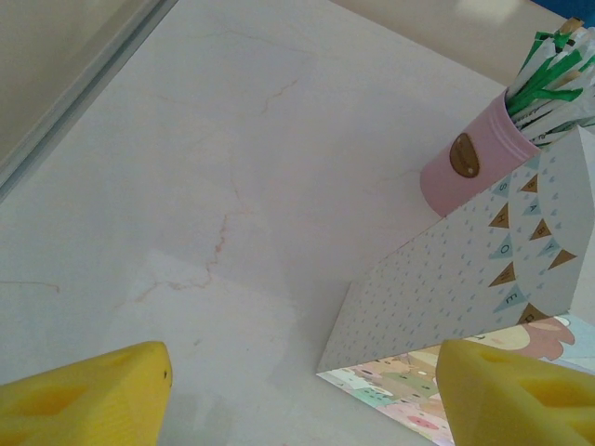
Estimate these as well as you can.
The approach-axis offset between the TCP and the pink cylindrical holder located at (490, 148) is 32 centimetres.
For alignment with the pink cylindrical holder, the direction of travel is right.
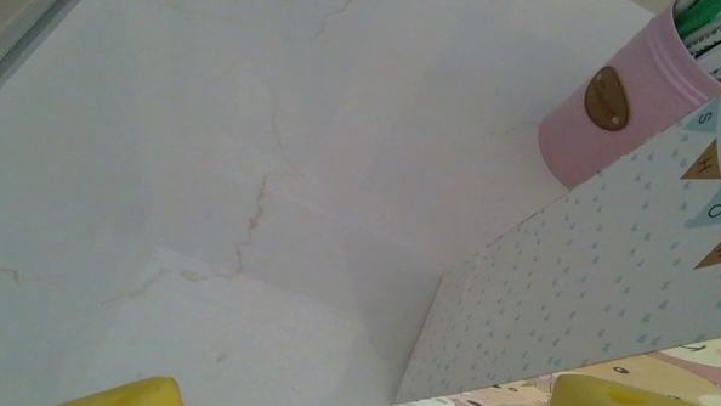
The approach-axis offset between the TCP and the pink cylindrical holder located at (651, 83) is 30 centimetres.
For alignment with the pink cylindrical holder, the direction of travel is right.
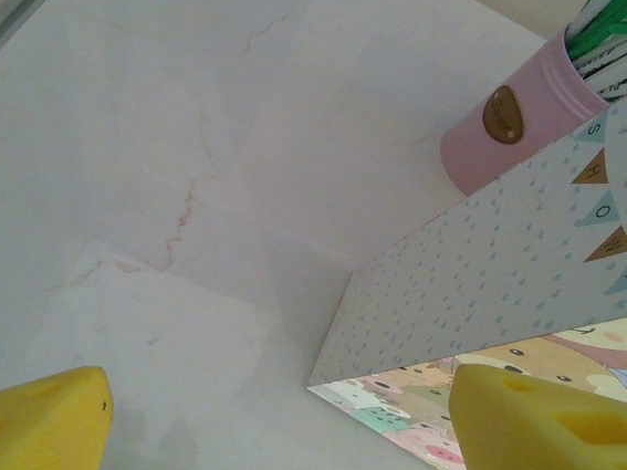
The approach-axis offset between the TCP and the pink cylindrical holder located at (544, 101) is 30 centimetres.
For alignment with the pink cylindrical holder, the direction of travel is right.
